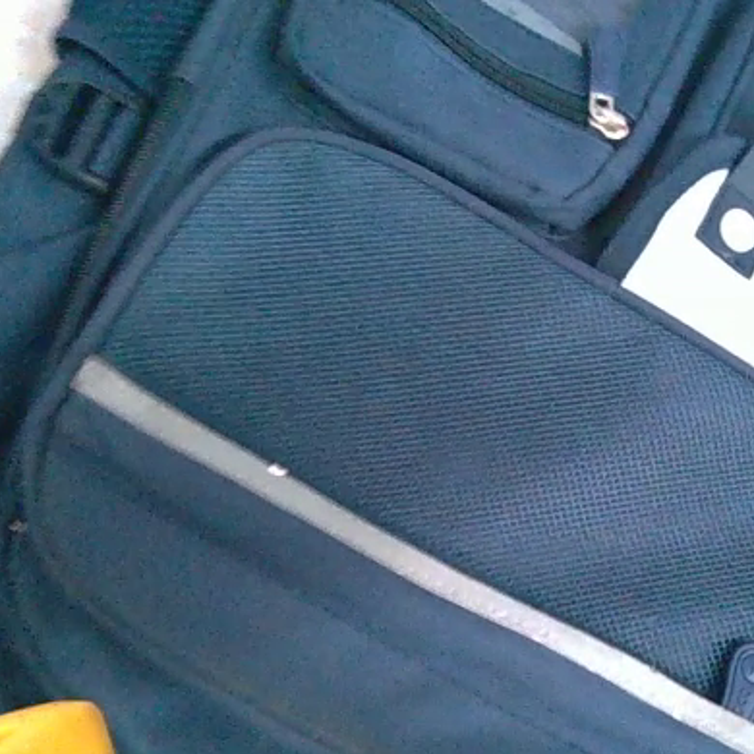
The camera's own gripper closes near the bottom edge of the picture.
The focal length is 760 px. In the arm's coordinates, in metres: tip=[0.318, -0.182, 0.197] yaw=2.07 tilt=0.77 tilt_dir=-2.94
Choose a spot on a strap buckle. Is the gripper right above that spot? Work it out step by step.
Strap buckle: pixel (86, 126)
Spot straight below the gripper: (365, 716)
Error right in the image ≈ -0.091 m
Error up in the image ≈ 0.170 m
Image right, in the arm's axes = (cos(yaw), sin(yaw)) = (cos(2.07), sin(2.07)) = (-0.479, 0.878)
Image up, in the arm's axes = (-sin(yaw), cos(yaw)) = (-0.878, -0.479)
Move = error right × image right + error up × image up = -0.091 × (-0.479, 0.878) + 0.170 × (-0.878, -0.479) = (-0.106, -0.161) m
New position = tip + move = (0.318, -0.182) + (-0.106, -0.161) = (0.212, -0.343) m
Length of the move = √((-0.106)² + (-0.161)²) = 0.193 m
Lined up (within 0.02 m)? 0.193 ≥ 0.02, so no
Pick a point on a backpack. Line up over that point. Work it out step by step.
Backpack: pixel (490, 416)
Spot straight below the gripper: (365, 716)
Error right in the image ≈ 0.031 m
Error up in the image ≈ 0.081 m
Image right, in the arm's axes = (cos(yaw), sin(yaw)) = (cos(2.07), sin(2.07)) = (-0.479, 0.878)
Image up, in the arm's axes = (-sin(yaw), cos(yaw)) = (-0.878, -0.479)
Move = error right × image right + error up × image up = 0.031 × (-0.479, 0.878) + 0.081 × (-0.878, -0.479) = (-0.086, -0.012) m
New position = tip + move = (0.318, -0.182) + (-0.086, -0.012) = (0.232, -0.194) m
Length of the move = √((-0.086)² + (-0.012)²) = 0.087 m
Lined up before the move (within 0.02 m)? 0.087 ≥ 0.02, so no
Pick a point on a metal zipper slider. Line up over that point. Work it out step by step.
Metal zipper slider: pixel (606, 53)
Spot straight below the gripper: (365, 716)
Error right in the image ≈ 0.069 m
Error up in the image ≈ 0.212 m
Image right, in the arm's axes = (cos(yaw), sin(yaw)) = (cos(2.07), sin(2.07)) = (-0.479, 0.878)
Image up, in the arm's axes = (-sin(yaw), cos(yaw)) = (-0.878, -0.479)
Move = error right × image right + error up × image up = 0.069 × (-0.479, 0.878) + 0.212 × (-0.878, -0.479) = (-0.219, -0.041) m
New position = tip + move = (0.318, -0.182) + (-0.219, -0.041) = (0.099, -0.223) m
Length of the move = √((-0.219)² + (-0.041)²) = 0.223 m
Lined up before the move (within 0.02 m)? 0.223 ≥ 0.02, so no
